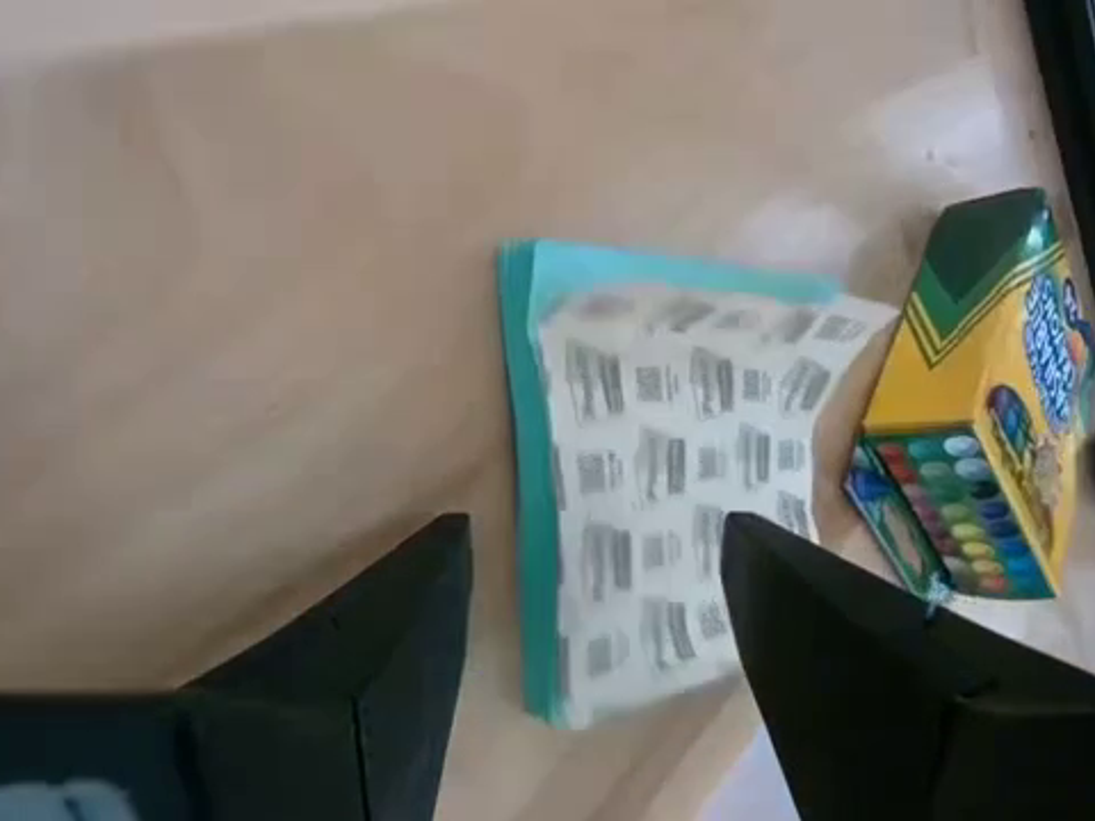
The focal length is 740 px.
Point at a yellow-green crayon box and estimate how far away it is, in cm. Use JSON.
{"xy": [963, 468], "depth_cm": 18.4}
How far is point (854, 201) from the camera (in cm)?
20.7
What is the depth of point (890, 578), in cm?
20.1
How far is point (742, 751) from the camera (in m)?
0.15
